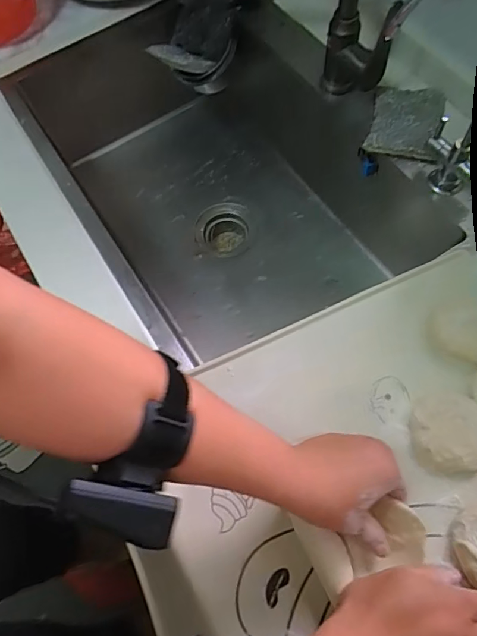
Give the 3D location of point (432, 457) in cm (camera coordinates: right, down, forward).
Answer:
(18.5, 13.3, 45.0)

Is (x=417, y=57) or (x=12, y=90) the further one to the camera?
(x=12, y=90)

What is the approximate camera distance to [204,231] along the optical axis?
2.680ft

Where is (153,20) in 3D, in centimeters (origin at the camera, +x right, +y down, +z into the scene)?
(-13.7, -47.7, 75.7)

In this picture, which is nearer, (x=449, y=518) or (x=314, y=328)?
(x=449, y=518)

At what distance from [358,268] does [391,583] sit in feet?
1.577

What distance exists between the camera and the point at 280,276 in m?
0.773

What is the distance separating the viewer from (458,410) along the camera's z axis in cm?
46.3

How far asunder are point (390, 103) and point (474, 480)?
0.476 metres

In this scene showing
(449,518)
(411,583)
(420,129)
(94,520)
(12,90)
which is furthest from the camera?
(12,90)

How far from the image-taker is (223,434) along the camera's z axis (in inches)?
12.29

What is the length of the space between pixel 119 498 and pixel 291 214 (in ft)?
2.029

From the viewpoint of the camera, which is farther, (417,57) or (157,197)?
(157,197)

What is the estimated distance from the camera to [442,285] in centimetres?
52.0

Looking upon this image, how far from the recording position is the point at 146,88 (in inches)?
32.49

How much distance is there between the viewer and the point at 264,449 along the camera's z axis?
326 millimetres

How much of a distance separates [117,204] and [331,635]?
0.705 meters

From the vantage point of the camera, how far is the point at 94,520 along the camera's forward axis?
28.0cm

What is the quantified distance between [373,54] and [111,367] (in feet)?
1.696

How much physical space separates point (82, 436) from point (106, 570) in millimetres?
982

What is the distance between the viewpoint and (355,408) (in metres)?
0.489

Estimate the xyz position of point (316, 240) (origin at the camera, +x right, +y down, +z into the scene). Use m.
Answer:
(0.129, -0.129, 0.784)

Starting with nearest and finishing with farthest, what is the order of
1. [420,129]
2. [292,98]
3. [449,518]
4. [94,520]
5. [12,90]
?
[94,520]
[449,518]
[420,129]
[12,90]
[292,98]
